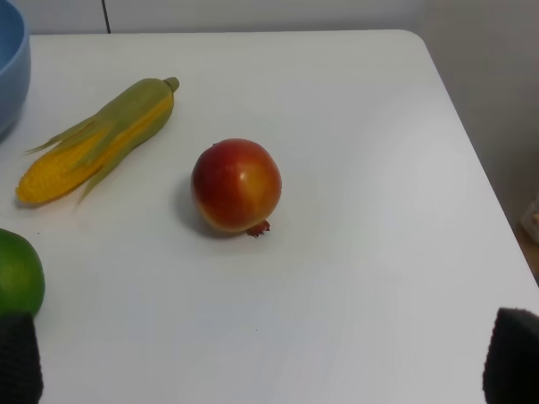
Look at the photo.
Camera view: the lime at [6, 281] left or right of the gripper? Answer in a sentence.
With respect to the fingers, the lime at [6, 281] is located on the left.
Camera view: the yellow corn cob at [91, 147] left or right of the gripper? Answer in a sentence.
With respect to the fingers, the yellow corn cob at [91, 147] is located on the left.
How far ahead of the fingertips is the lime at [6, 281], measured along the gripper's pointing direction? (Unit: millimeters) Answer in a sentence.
Counting only the direction the gripper points, the lime at [6, 281] is ahead of the jaw tips by 228 mm.
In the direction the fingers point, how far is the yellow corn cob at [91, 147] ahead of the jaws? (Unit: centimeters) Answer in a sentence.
The approach depth from the fingertips to the yellow corn cob at [91, 147] is about 37.2 cm.
